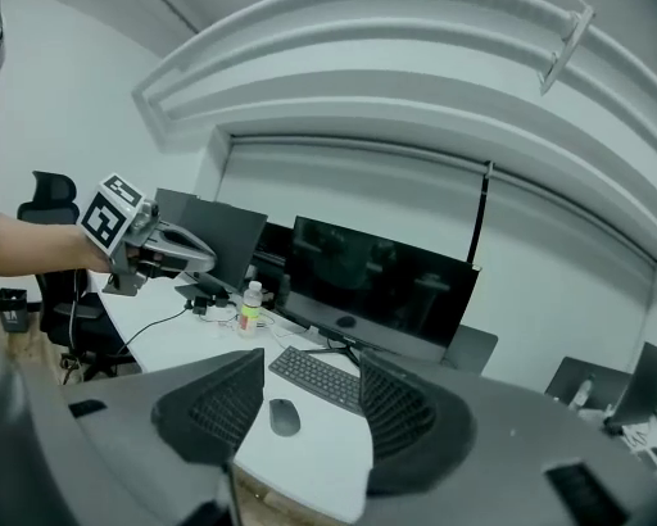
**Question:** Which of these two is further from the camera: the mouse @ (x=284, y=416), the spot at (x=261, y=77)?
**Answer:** The spot at (x=261, y=77).

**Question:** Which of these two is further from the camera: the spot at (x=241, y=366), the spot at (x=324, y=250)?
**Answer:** The spot at (x=324, y=250).

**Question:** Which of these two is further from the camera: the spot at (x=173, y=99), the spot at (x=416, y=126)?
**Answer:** The spot at (x=173, y=99).

